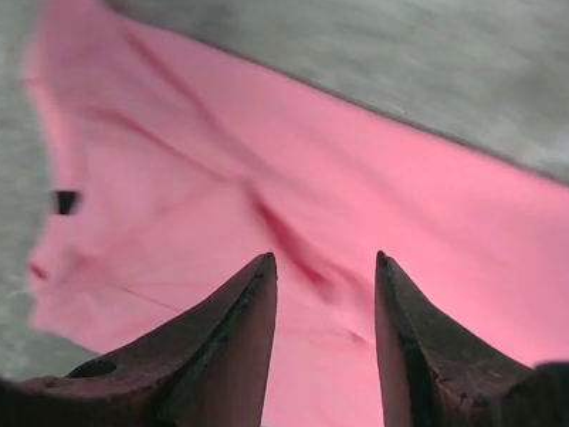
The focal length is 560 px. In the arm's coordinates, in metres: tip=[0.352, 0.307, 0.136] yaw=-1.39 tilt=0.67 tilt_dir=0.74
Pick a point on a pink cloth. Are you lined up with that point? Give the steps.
Pink cloth: pixel (205, 159)
Where the gripper would land, going straight down: (439, 159)
Gap right in the picture ≈ -0.130 m
Gap up in the picture ≈ -0.012 m
Picture right, in the arm's axes = (cos(yaw), sin(yaw)) = (cos(-1.39), sin(-1.39)) = (0.180, -0.984)
Picture up, in the arm's axes = (-sin(yaw), cos(yaw)) = (0.984, 0.180)
Move = gap right * picture right + gap up * picture up = -0.130 * (0.180, -0.984) + (-0.012) * (0.984, 0.180) = (-0.035, 0.126) m
New position = tip + move = (0.352, 0.307) + (-0.035, 0.126) = (0.317, 0.433) m
Distance to move = sqrt((-0.035)^2 + 0.126^2) = 0.131 m
Lined up (within 0.02 m)? 0.131 >= 0.02, so no
